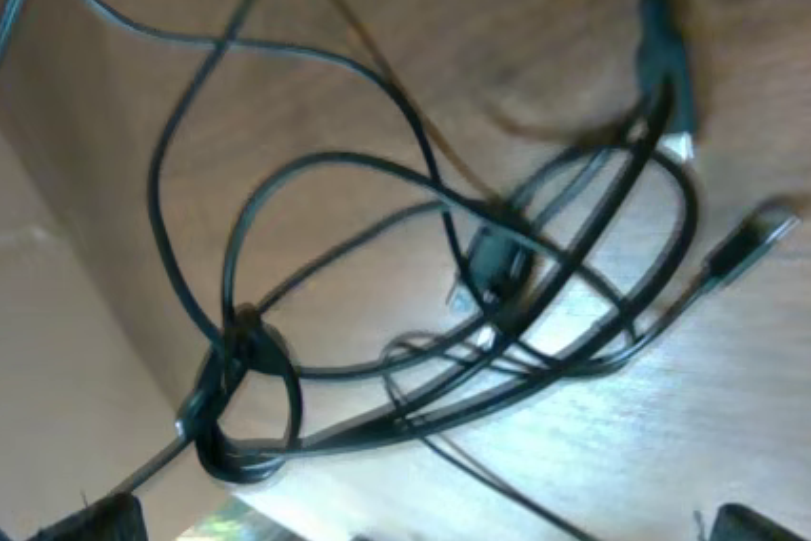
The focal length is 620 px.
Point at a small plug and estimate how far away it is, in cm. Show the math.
Pixel: (773, 220)
Edge pixels: (708, 277), (791, 204)
Span in the image = sqrt((791 - 708)^2 + (277 - 204)^2) = 111 px
Actual span: about 3.0 cm
Depth = focal length * actual span / span in the image = 620 * 3.0 / 111 = 16.8 cm
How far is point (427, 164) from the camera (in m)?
0.235
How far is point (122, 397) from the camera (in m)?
0.729
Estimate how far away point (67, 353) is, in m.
0.689
